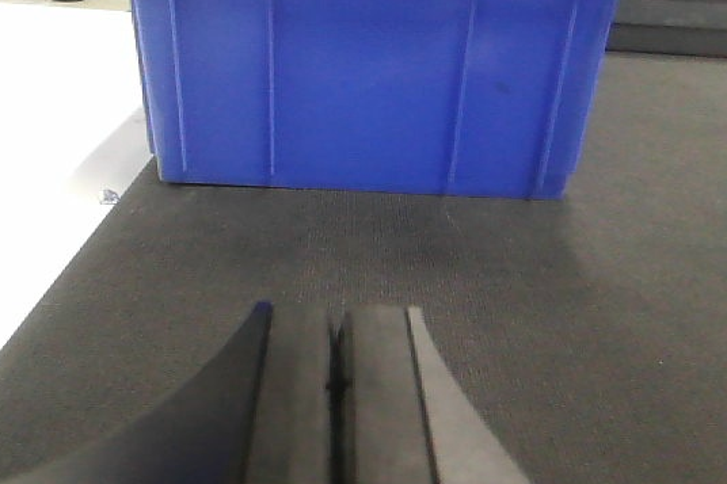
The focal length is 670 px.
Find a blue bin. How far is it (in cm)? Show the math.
Pixel: (318, 53)
Edges: (138, 46), (599, 67)
Size in the image = √((599 - 138)² + (67 - 46)²) = 461 px
Real size ≈ 32.1 cm
Depth = focal length · real size / size in the image = 670 · 32.1 / 461 = 46.7 cm
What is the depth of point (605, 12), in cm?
45.2
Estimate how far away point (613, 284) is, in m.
0.41
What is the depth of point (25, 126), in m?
0.66
